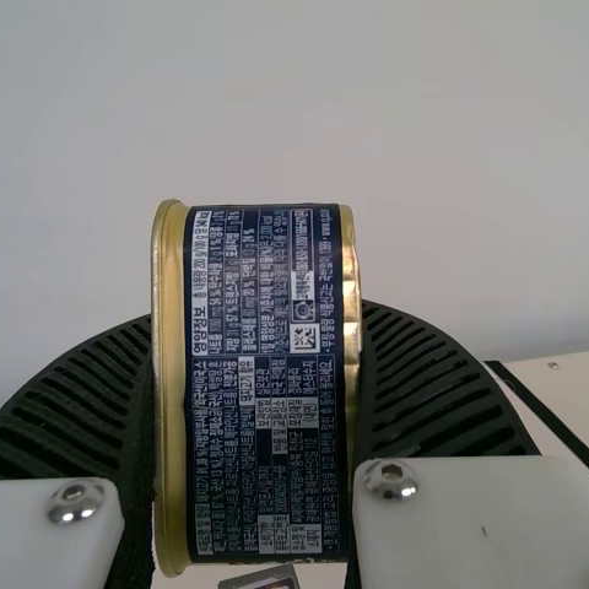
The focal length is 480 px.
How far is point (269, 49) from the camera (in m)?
0.422
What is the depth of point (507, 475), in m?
0.066
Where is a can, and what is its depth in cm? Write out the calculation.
Position in the image: (255, 319)
Edge pixels: (256, 205), (256, 561)
Apparent size = 561 - 205 = 356 px
Actual size ≈ 7.6 cm
Depth = focal length * actual size / apparent size = 480 * 7.6 / 356 = 10.2 cm
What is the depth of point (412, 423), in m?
0.083
